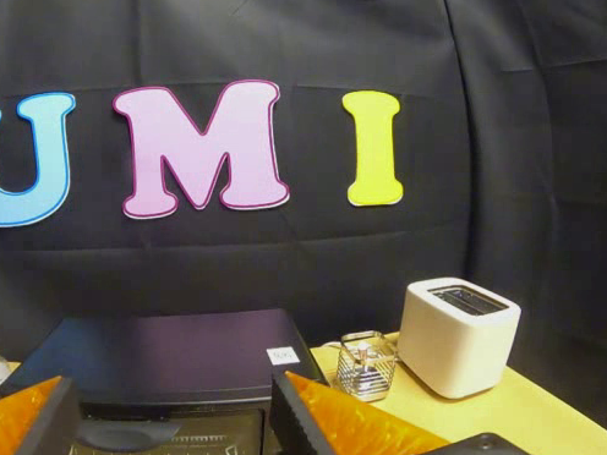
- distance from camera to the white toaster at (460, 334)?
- Relative to the camera, the white toaster at (460, 334) sits at a depth of 54.5 cm.
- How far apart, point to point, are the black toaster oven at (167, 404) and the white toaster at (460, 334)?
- The distance separating the black toaster oven at (167, 404) and the white toaster at (460, 334) is roughly 42.7 cm.
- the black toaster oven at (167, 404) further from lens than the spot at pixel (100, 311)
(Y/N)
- N
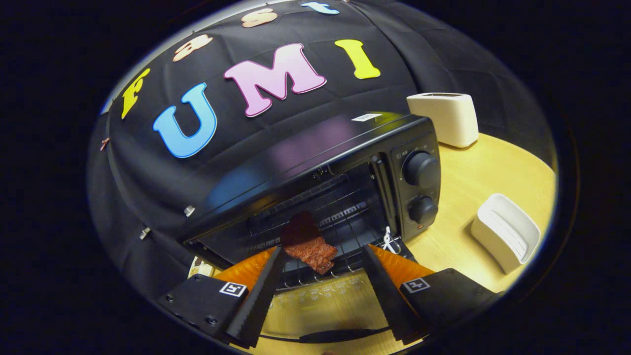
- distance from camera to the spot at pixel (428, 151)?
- Relative to the camera, the spot at pixel (428, 151) sits at a depth of 12.6 cm.
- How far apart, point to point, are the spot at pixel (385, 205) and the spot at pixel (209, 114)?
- The distance separating the spot at pixel (385, 205) and the spot at pixel (209, 114) is roughly 66.8 cm.
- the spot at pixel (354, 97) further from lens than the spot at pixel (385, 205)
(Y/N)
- Y
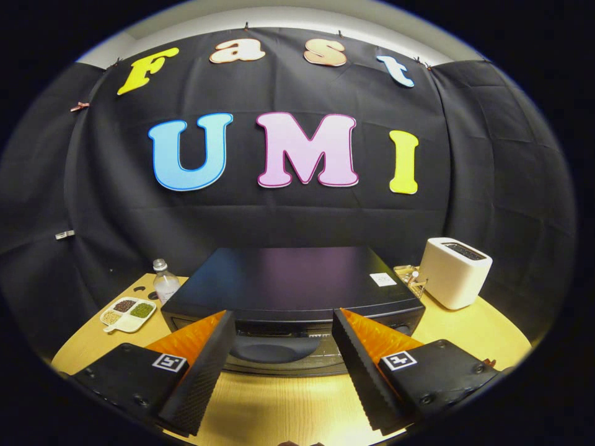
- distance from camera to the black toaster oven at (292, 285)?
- Relative to the camera, the black toaster oven at (292, 285) sits at a depth of 25.1 cm.
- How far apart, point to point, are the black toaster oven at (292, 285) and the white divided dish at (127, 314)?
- The distance separating the black toaster oven at (292, 285) and the white divided dish at (127, 314) is roughly 45.2 cm.
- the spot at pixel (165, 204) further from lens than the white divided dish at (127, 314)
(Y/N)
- Y
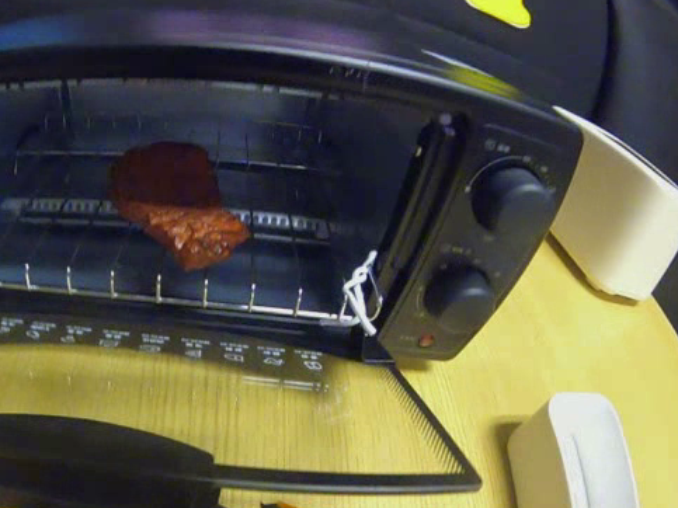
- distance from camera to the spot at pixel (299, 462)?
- Relative to the camera, the spot at pixel (299, 462) sits at a depth of 21.2 cm.
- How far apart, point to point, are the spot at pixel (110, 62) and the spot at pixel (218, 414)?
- The distance separating the spot at pixel (110, 62) and the spot at pixel (218, 414) is roughly 19.7 cm.
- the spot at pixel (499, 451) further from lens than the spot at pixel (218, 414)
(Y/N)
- Y
